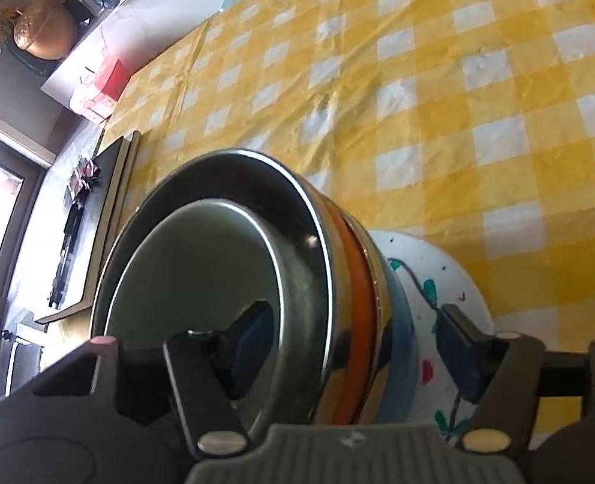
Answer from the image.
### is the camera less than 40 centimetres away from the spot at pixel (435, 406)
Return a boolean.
True

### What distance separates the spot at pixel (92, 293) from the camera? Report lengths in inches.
Maybe 15.9 inches.

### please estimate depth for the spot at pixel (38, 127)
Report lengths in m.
About 2.177 metres from the camera.

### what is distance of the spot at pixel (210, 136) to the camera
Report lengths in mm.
Somewhere near 402 millimetres.

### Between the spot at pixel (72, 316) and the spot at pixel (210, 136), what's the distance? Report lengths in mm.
Around 249 millimetres, point to point.

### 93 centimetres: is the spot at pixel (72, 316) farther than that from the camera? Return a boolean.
False

